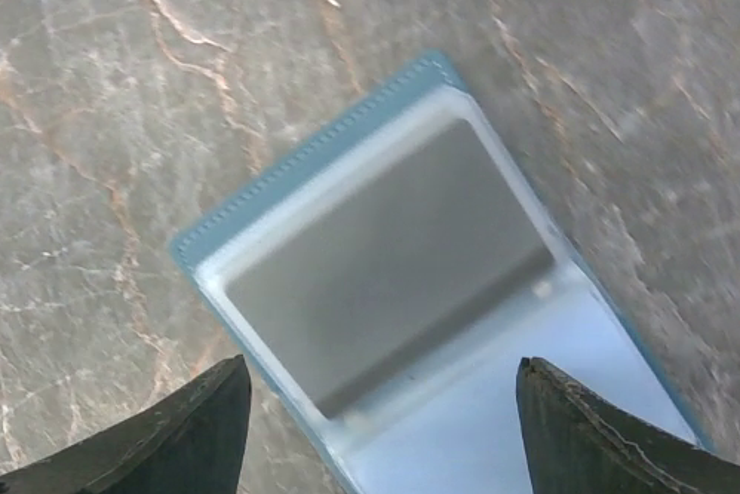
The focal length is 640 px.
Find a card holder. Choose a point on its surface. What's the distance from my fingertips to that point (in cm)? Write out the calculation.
Where the fingertips would meet: at (381, 371), depth ≈ 15.0 cm
Card holder: at (384, 267), depth ≈ 18.8 cm
Ahead = object depth - fingertip depth = 18.8 - 15.0 = 3.8 cm
Right of the fingertips ≈ 0.1 cm
Down from the fingertips ≈ -2.6 cm
Straight-line distance = √(ahead² + right² + down²) = √(3.8² + 0.1² + (-2.6)²) = 4.6 cm
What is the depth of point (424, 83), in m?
0.190
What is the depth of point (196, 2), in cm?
19.7
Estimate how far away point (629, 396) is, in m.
0.197
